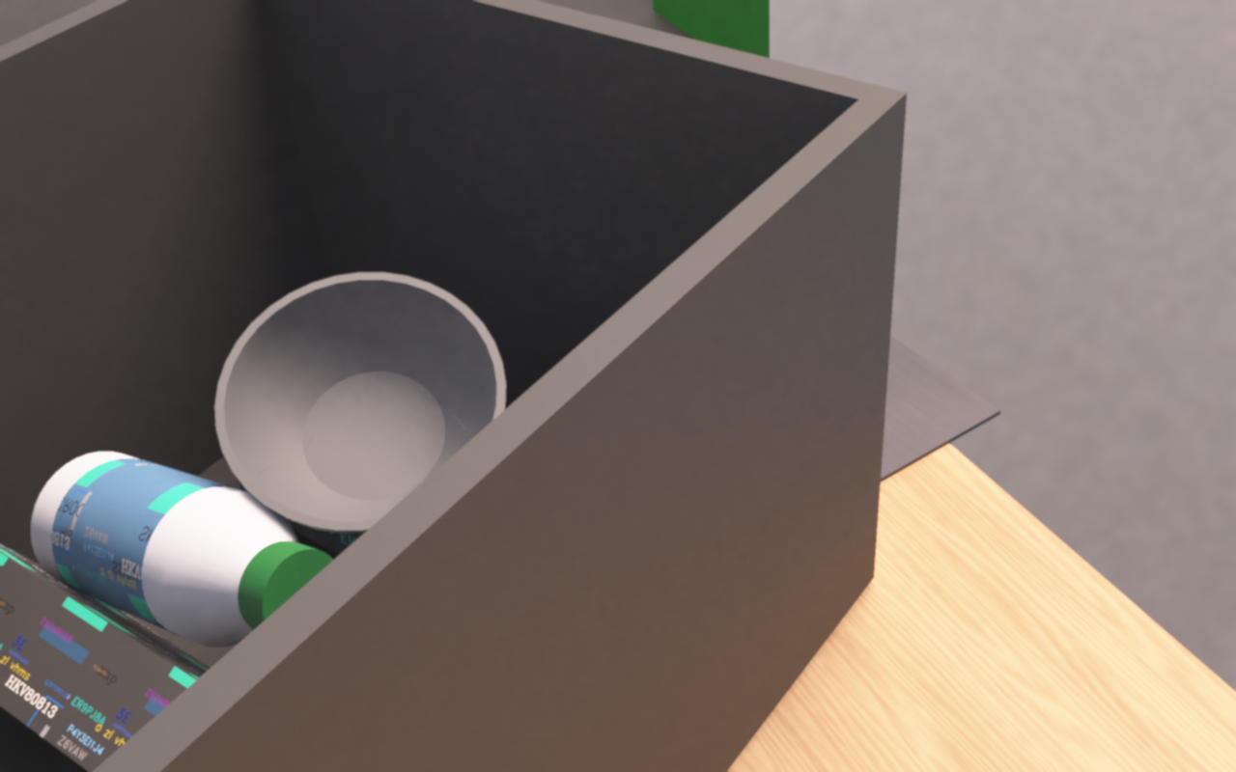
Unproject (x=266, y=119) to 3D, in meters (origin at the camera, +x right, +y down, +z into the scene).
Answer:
(-0.153, -0.116, 0.610)

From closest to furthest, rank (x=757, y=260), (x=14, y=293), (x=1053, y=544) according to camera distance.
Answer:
(x=757, y=260)
(x=14, y=293)
(x=1053, y=544)

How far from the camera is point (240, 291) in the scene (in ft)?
2.07

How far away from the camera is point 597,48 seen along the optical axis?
48.8 cm

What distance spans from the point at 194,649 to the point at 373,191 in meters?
0.21

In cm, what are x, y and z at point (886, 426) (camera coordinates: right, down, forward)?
(12.4, 1.8, 64.6)

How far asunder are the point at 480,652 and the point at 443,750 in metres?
0.03

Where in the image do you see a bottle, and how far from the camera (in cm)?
(169, 547), 44.2 cm

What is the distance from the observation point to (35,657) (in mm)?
453

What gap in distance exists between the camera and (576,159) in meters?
0.53

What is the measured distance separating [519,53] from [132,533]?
0.709ft

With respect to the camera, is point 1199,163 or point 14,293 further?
point 1199,163

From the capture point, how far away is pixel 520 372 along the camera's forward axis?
625 millimetres

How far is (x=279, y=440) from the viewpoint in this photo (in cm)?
49.1

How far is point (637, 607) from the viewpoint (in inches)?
15.77

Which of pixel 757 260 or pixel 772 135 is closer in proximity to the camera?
pixel 757 260

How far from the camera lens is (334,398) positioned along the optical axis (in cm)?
50.5

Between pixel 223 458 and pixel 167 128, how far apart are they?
0.16 m
